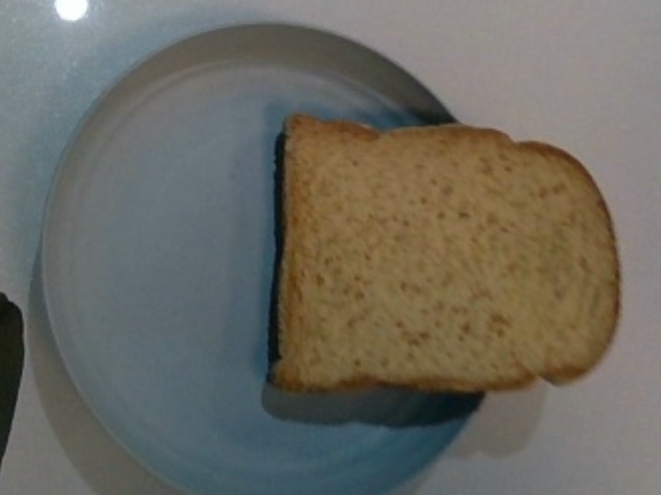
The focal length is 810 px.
Lining my fingers up with the plate at (146, 272) takes a sideways move of 5.9cm to the left.
To be level with the plate at (146, 272), the gripper must still advance 17.5cm.
